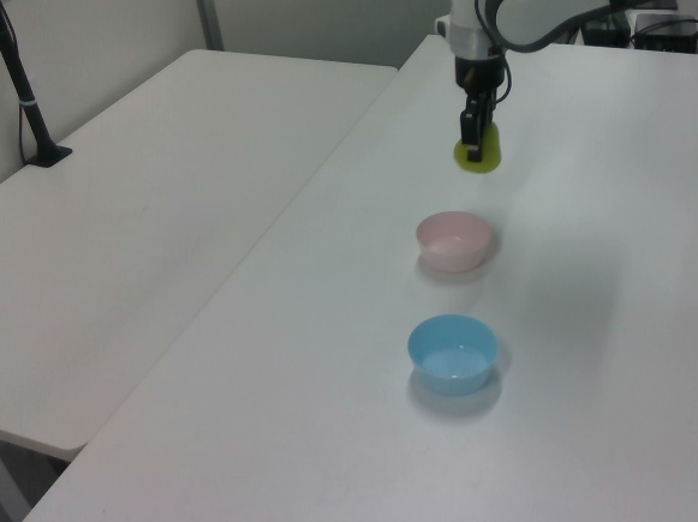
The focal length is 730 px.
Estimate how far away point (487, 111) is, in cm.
110.8
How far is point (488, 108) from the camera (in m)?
1.106
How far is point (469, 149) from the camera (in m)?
1.140
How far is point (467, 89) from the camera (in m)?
1.081
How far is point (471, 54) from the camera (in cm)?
103.6
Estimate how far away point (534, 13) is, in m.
0.878
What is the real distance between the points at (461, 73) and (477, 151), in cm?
12.9
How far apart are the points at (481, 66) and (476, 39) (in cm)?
4.6
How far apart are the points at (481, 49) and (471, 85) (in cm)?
6.3
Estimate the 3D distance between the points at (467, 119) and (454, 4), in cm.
16.4
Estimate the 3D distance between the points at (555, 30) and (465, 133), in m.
0.245
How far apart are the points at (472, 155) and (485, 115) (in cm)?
6.8
